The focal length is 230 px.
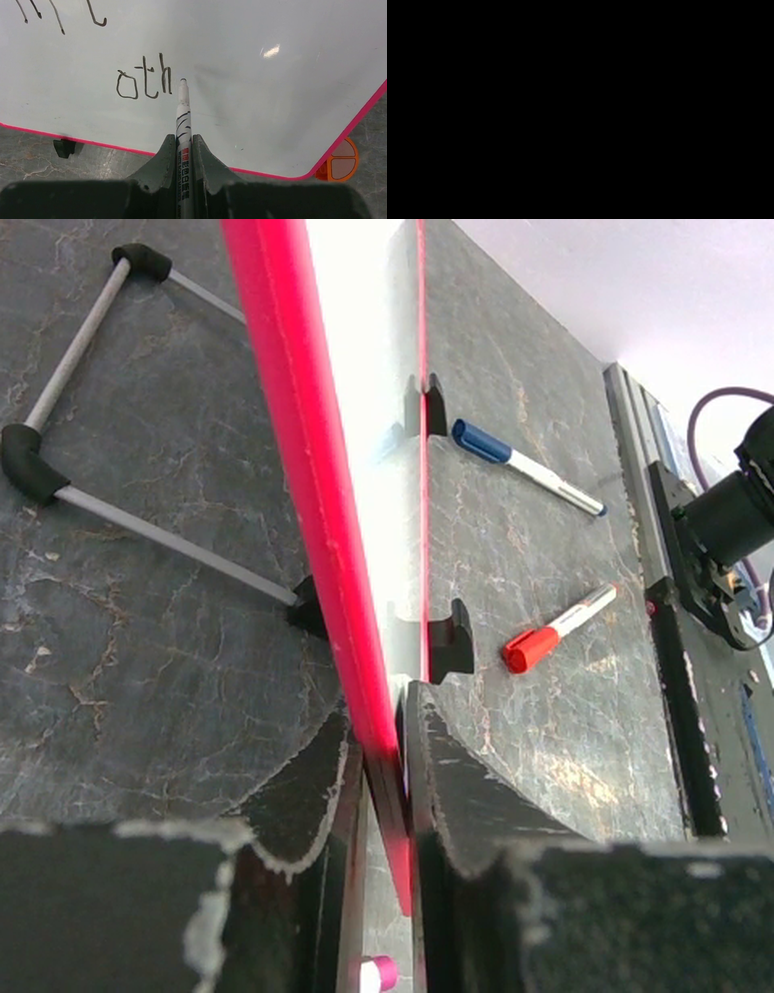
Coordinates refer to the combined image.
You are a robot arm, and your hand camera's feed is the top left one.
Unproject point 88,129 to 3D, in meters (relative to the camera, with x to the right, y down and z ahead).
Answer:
(-0.130, 0.025, 0.275)

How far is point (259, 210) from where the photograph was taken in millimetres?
30

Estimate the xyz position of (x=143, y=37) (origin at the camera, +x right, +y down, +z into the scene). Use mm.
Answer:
(-40, -57, 178)

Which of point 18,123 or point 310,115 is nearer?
point 310,115

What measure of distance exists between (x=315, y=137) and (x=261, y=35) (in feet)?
0.406

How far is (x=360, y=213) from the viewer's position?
3.2cm

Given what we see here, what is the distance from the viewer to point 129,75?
20.7 centimetres

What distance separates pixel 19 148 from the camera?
12.40 inches

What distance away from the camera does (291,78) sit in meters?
0.183

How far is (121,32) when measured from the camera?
0.178m

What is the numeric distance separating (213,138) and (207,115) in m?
0.034

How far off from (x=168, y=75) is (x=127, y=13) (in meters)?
0.059

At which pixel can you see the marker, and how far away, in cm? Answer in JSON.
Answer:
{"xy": [182, 113], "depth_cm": 14.2}

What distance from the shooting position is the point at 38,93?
0.244 m

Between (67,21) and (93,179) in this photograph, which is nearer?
(67,21)

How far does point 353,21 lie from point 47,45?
0.239 m

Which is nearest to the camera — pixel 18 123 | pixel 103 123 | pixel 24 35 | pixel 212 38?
pixel 212 38

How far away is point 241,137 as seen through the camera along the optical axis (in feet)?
0.785

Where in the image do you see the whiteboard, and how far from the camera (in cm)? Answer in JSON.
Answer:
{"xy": [281, 91], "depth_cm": 19.3}
